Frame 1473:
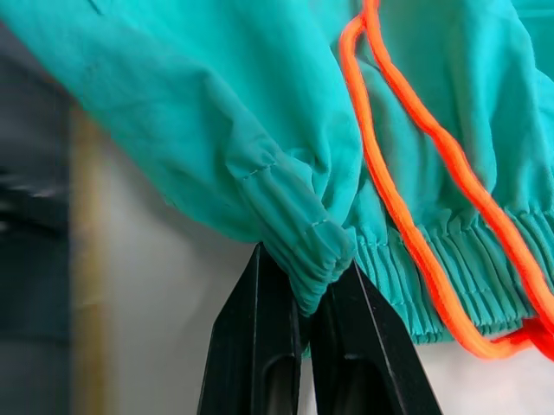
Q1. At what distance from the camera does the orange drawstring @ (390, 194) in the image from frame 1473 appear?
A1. Around 95 mm

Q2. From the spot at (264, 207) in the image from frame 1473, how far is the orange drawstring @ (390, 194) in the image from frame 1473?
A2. Around 44 mm

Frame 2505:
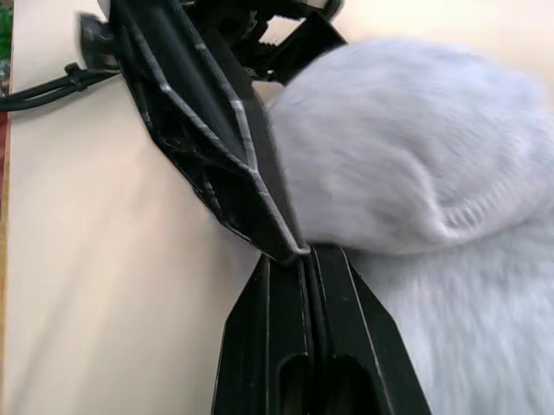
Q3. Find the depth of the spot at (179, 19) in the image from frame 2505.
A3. Around 73 mm

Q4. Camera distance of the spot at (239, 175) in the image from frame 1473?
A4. Around 74 mm

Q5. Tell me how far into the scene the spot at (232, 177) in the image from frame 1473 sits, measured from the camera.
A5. Around 84 mm

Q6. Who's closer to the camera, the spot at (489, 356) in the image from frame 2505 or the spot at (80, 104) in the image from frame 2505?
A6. The spot at (489, 356) in the image from frame 2505

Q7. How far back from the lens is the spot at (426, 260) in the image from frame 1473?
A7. Around 88 mm

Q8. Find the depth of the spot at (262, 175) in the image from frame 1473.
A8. Around 69 mm

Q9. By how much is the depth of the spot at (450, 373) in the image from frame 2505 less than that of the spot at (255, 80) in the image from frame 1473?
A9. 25 mm

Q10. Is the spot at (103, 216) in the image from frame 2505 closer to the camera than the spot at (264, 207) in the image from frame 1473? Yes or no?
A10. No

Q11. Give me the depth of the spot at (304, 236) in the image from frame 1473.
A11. Around 64 mm

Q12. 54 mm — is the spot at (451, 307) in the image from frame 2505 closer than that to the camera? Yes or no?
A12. No

